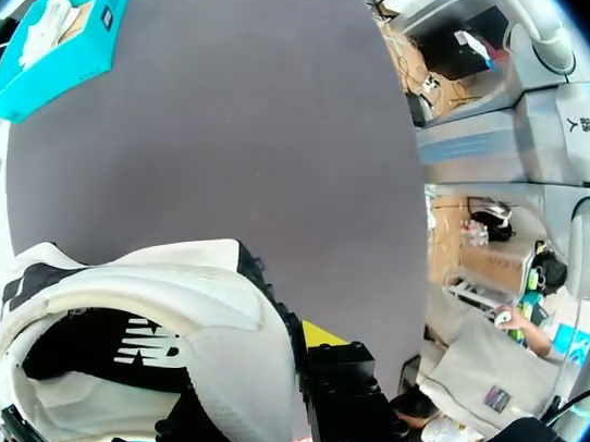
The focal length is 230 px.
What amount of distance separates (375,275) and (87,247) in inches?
22.29

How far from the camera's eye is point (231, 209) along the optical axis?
1.180ft

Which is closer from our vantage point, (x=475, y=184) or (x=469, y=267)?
(x=475, y=184)

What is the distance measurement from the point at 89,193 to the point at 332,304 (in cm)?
50.1

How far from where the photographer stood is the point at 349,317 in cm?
44.9

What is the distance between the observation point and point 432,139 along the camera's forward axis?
713mm

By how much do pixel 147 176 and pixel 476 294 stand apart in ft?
7.45

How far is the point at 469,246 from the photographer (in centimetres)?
164.2

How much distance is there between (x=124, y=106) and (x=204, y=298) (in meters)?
0.41

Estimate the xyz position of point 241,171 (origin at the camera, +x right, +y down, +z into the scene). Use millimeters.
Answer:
(-87, -81, 361)

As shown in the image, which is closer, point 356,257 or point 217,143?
point 217,143

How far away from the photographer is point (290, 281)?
1.312ft

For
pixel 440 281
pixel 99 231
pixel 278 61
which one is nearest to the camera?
pixel 99 231

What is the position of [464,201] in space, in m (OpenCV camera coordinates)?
(1.557, -0.198, 1.696)

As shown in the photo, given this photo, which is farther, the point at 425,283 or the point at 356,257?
the point at 425,283

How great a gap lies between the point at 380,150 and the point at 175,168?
0.39 meters

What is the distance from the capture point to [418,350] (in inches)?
21.63

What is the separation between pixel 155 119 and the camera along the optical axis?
0.31 metres

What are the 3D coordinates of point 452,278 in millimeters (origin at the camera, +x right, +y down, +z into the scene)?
(1451, 497, 1708)

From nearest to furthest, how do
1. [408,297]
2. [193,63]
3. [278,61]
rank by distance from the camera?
[193,63] → [278,61] → [408,297]

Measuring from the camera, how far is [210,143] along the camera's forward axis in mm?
342

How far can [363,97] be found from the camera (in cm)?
42.8
